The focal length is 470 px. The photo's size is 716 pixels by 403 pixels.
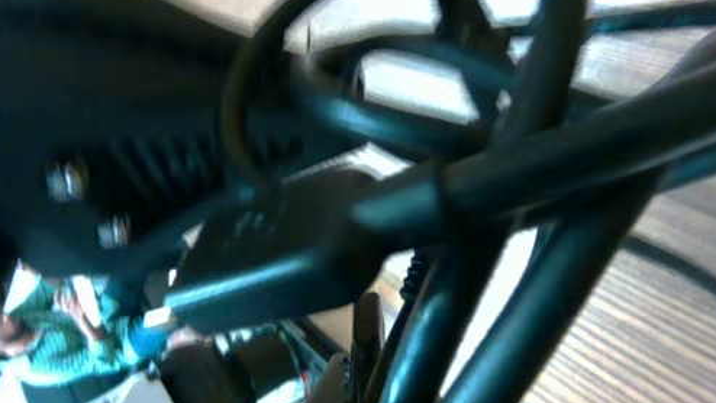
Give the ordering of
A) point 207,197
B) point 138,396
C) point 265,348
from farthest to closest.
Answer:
point 265,348, point 138,396, point 207,197

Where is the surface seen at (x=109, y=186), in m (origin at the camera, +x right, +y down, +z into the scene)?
(-0.048, -0.003, 0.093)

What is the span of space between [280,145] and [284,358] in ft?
1.384

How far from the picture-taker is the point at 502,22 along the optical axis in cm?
25.1

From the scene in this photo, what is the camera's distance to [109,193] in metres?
0.094

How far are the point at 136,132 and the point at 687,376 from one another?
0.281 meters

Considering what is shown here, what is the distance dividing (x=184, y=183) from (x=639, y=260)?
0.233 metres

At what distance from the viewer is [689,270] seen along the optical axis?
8.74 inches

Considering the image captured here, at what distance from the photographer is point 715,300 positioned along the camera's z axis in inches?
8.54

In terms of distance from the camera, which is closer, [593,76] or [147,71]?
[147,71]

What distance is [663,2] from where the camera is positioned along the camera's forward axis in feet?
0.656

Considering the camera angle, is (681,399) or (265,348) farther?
(265,348)

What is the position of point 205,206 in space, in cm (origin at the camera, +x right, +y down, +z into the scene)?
(-3.4, 0.1, 10.5)

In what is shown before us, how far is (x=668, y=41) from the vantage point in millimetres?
203

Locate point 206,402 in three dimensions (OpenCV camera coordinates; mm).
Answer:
(-132, 175, 413)

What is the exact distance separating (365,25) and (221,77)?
258 mm

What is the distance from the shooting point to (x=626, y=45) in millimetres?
215

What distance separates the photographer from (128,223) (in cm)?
10.2

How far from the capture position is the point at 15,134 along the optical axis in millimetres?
75

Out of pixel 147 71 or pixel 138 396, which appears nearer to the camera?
pixel 147 71

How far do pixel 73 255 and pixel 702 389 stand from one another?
28.5cm

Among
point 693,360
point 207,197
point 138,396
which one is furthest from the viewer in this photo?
point 138,396
